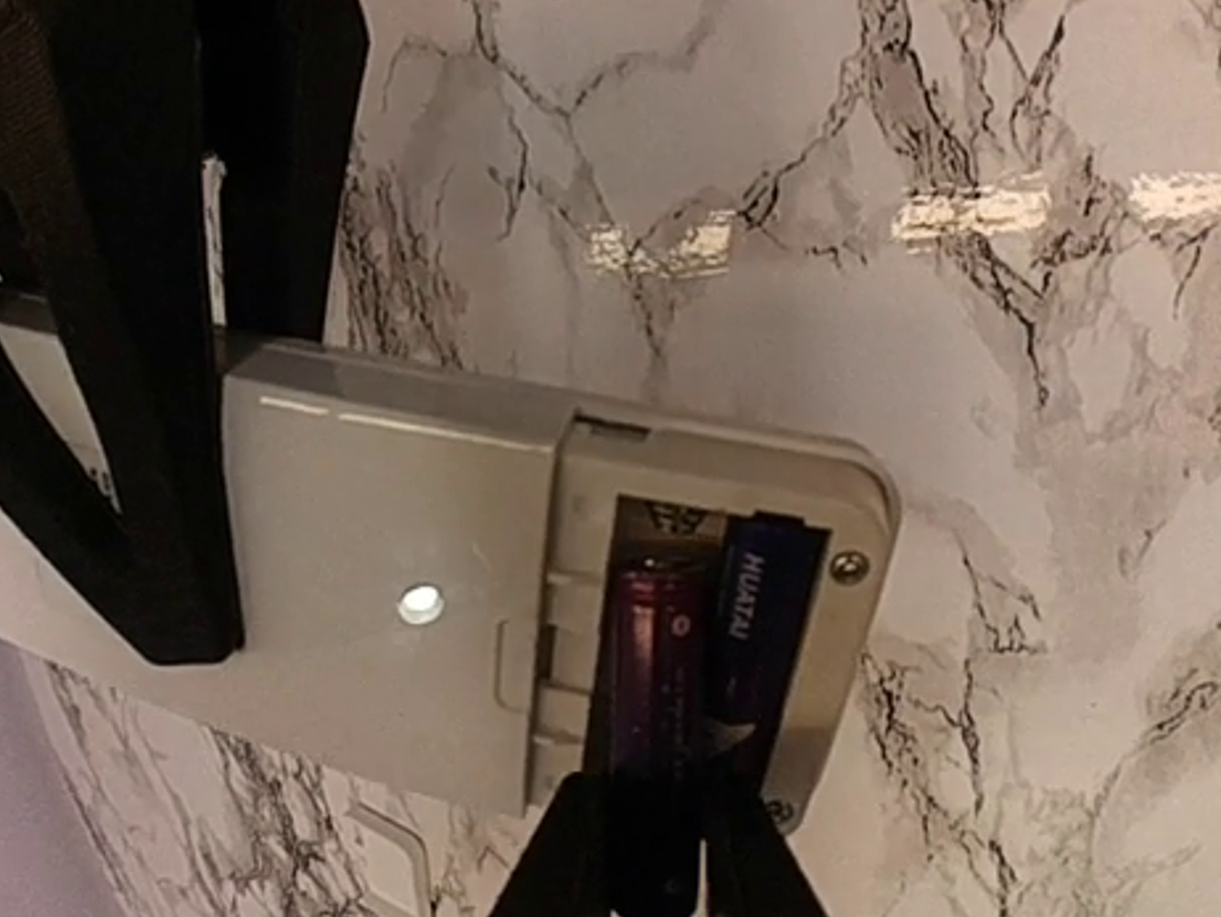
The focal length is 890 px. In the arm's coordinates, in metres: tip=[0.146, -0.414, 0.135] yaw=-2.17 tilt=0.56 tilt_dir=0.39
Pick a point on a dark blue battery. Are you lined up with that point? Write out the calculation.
Dark blue battery: pixel (770, 572)
Spot straight below the gripper: (657, 809)
Gap right in the picture ≈ 0.012 m
Gap up in the picture ≈ 0.031 m
Picture right, in the arm's axes = (cos(yaw), sin(yaw)) = (cos(-2.17), sin(-2.17)) = (-0.564, -0.826)
Picture up, in the arm's axes = (-sin(yaw), cos(yaw)) = (0.826, -0.564)
Move = gap right * picture right + gap up * picture up = 0.012 * (-0.564, -0.826) + 0.031 * (0.826, -0.564) = (0.019, -0.027) m
New position = tip + move = (0.146, -0.414) + (0.019, -0.027) = (0.165, -0.441) m
Length of the move = sqrt(0.019^2 + (-0.027)^2) = 0.033 m
Lined up (within 0.02 m)? 0.033 >= 0.02, so no
